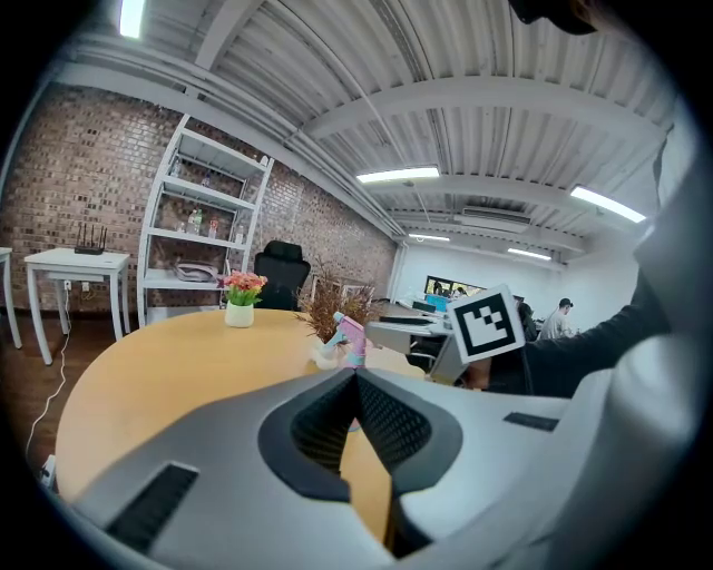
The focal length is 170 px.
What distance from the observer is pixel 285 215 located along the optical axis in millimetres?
2498

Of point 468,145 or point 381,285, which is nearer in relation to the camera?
point 468,145

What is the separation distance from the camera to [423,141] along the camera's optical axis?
6.466 feet

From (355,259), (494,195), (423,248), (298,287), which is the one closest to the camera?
(298,287)

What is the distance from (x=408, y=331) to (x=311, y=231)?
3.153 metres

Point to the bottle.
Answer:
[351, 340]

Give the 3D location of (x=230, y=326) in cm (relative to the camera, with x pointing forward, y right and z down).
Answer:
(54.7, -49.0, 16.3)

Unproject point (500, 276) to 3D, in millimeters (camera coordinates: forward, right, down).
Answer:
(4250, 4394, -244)

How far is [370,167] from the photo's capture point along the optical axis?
2.934 meters

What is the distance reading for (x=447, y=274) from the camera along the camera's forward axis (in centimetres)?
485.9

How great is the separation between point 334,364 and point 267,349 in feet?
0.754

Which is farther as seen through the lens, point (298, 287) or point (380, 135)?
point (380, 135)

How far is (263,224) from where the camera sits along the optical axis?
2226 mm

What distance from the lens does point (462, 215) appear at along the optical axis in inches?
132.59

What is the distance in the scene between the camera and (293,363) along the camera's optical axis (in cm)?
46.1

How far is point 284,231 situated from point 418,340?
9.331 ft

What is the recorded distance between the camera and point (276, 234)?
2.453m

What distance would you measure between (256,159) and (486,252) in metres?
5.865
